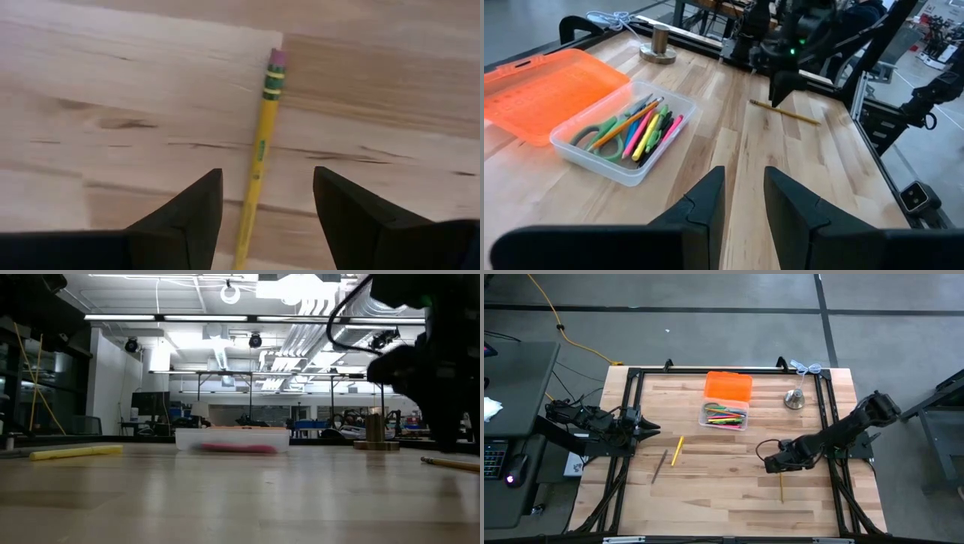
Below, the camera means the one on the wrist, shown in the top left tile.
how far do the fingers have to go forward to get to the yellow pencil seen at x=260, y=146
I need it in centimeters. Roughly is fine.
About 1 centimeter.
